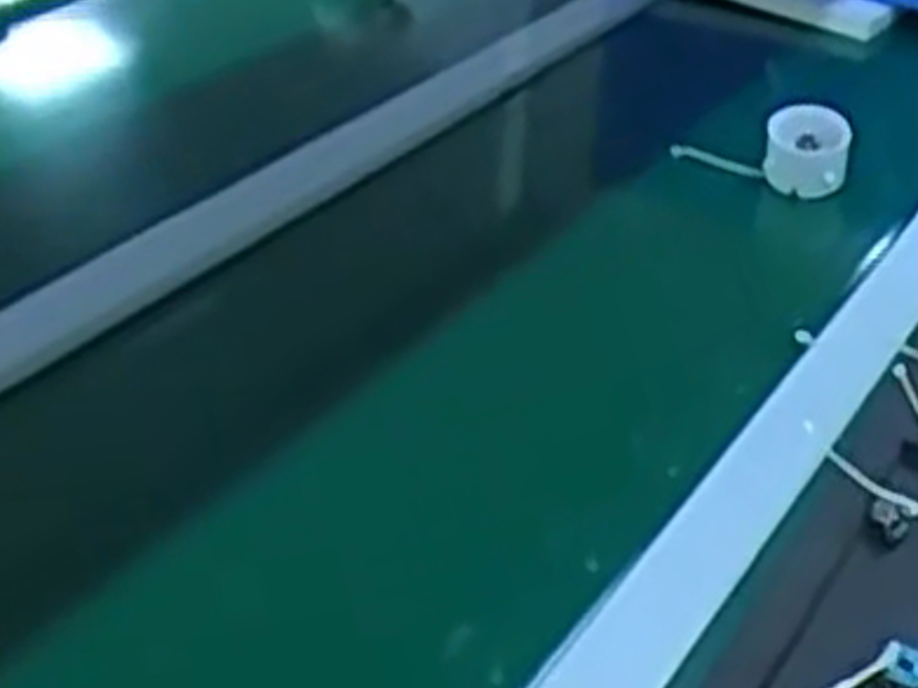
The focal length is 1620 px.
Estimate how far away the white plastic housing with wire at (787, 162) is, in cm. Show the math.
Edges: (674, 145), (828, 197)
Actual size ≈ 10.3 cm
Size in pixels = √((828 - 674)² + (197 - 145)²) = 163 px
Distance = focal length × actual size / size in pixels = 1620 × 10.3 / 163 = 102.4 cm
